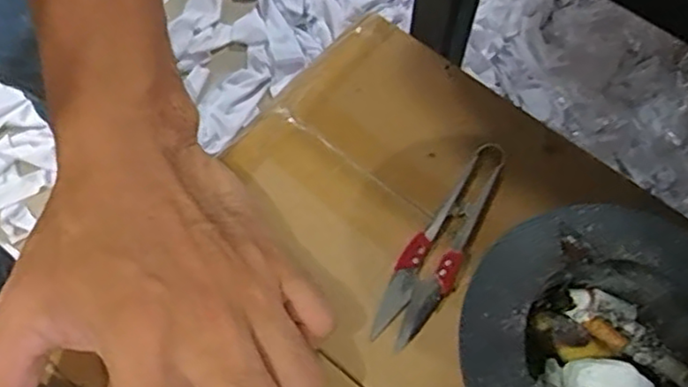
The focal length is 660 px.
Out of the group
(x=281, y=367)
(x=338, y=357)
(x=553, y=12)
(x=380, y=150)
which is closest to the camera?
(x=281, y=367)

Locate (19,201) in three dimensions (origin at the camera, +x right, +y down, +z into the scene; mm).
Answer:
(-539, 12, 1091)

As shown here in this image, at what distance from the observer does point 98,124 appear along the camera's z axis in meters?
0.258

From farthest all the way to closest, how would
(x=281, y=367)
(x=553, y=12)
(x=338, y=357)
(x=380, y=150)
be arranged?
1. (x=553, y=12)
2. (x=380, y=150)
3. (x=338, y=357)
4. (x=281, y=367)

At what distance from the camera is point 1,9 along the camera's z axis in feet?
1.851

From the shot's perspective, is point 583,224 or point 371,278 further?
point 371,278

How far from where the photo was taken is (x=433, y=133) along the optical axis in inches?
12.44

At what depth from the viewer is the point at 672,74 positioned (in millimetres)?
1096

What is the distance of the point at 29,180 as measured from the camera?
3.649 feet

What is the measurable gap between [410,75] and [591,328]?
0.487ft

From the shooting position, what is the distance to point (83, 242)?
23.9 centimetres

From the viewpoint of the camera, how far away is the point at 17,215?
1.084 metres

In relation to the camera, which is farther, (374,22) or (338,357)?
(374,22)

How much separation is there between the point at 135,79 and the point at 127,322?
0.101 meters

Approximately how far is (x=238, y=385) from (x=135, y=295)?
4.7cm

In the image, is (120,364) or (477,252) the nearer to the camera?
(120,364)

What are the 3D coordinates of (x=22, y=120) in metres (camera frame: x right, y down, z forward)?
(-0.561, -0.127, 1.144)

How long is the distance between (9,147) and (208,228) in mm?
1018

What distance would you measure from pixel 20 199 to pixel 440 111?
3.185 ft

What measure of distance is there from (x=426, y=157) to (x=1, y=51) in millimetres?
476

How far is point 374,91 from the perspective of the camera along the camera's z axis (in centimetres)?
32.5

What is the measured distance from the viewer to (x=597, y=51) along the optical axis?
123.4cm

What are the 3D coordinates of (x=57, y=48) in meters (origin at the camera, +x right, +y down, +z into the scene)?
(-0.113, -0.057, 0.258)
